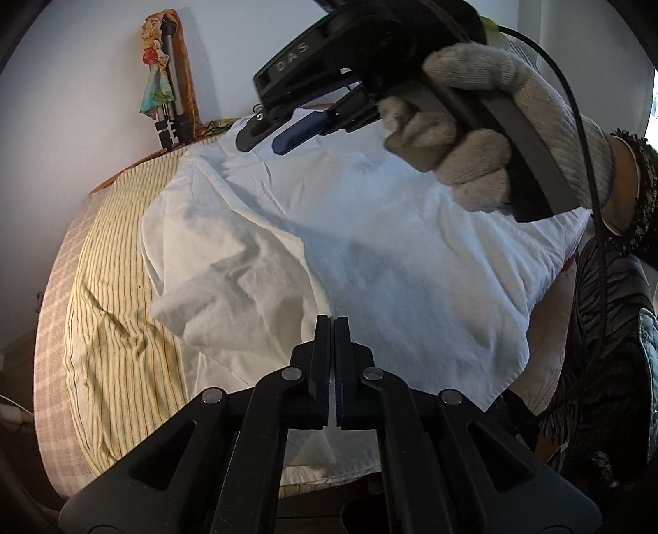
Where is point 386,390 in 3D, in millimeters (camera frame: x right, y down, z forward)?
(17, 37, 68)

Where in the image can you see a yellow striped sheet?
(111, 329)

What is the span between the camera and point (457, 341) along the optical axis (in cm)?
15.8

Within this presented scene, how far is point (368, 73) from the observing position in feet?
0.315

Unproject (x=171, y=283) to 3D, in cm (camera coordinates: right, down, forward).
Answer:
(-13.1, 1.4, 18.1)

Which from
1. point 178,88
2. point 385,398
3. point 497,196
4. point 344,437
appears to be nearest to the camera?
point 385,398

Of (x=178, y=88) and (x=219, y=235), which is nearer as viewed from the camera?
(x=219, y=235)

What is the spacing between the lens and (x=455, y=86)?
7.6cm

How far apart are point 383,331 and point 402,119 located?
0.129m

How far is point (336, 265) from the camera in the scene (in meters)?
0.199

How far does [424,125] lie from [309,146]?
0.974 ft

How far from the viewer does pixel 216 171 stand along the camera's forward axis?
30.3 cm

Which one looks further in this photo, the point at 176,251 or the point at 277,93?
the point at 176,251

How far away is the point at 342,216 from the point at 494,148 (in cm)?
16.8

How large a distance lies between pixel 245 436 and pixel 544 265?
31.8 centimetres

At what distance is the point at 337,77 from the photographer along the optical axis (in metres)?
0.102

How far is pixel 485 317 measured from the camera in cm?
16.7

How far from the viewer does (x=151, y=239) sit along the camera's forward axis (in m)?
0.219
